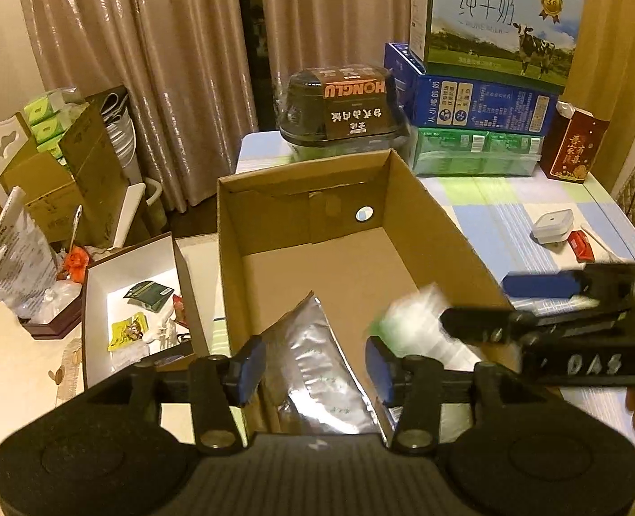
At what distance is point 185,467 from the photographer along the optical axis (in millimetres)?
49

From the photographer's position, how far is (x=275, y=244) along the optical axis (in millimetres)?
450

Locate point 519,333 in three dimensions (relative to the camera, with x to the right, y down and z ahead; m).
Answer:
(0.086, 0.032, 0.121)

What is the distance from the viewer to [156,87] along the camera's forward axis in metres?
1.242

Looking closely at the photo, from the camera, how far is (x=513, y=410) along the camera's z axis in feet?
0.203

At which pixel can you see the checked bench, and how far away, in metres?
(517, 227), 0.476 metres

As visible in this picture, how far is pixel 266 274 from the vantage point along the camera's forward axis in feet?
1.417

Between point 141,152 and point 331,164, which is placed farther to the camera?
point 141,152

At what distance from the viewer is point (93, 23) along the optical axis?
947mm

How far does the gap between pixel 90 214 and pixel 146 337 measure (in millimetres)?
471

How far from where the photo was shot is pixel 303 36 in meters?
1.235

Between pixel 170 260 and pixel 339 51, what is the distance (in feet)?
3.785

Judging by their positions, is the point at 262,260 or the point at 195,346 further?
the point at 195,346

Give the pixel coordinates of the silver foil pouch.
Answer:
[319, 371]

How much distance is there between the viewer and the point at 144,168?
1.465 m

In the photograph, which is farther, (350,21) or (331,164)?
(350,21)

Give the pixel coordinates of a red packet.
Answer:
(582,245)

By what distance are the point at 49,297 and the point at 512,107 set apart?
3.665 ft

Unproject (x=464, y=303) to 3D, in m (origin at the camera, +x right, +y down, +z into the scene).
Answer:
(0.143, 0.044, 0.304)

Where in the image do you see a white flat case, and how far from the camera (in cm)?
[553, 223], 41.7 cm

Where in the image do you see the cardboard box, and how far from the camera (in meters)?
(431, 227), 0.341 meters

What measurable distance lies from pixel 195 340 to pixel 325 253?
0.347 m
